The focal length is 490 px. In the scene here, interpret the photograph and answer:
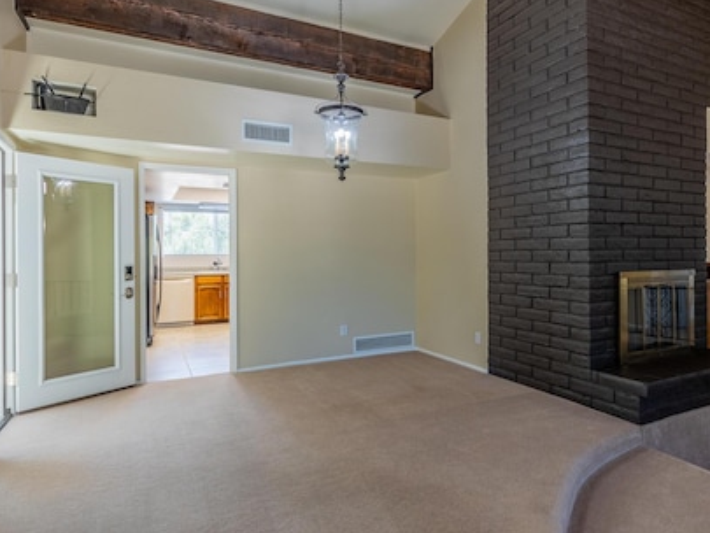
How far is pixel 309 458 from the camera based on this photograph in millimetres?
2820

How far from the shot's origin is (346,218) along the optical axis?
18.3 ft

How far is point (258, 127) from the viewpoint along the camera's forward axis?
14.5 ft

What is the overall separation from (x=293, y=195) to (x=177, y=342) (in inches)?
122

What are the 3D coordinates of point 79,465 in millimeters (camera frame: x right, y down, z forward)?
(-1537, 1132, 2898)

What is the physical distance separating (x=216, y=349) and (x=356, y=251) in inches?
91.3

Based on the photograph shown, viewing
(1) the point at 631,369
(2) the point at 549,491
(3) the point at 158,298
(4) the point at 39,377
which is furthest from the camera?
(3) the point at 158,298

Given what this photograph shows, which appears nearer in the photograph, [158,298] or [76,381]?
[76,381]

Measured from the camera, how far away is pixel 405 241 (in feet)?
19.2

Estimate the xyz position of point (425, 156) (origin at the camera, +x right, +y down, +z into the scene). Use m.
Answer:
(0.76, -1.14, 5.07)

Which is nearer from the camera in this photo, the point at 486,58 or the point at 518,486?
the point at 518,486

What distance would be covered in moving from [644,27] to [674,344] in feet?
8.68

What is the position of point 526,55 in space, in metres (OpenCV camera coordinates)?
(1.50, -1.82, 4.10)

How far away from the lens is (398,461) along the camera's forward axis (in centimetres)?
270

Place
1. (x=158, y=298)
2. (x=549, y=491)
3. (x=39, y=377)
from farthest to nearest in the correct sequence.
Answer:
(x=158, y=298) > (x=39, y=377) > (x=549, y=491)

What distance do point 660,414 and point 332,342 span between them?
3.36 metres

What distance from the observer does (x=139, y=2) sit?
4.40 metres

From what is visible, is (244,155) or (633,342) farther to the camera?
(244,155)

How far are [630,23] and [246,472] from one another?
425cm

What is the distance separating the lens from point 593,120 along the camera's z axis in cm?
351

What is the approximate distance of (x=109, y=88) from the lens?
3.99 meters

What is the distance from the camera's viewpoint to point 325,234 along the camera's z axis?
18.0ft

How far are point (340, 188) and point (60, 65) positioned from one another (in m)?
2.69
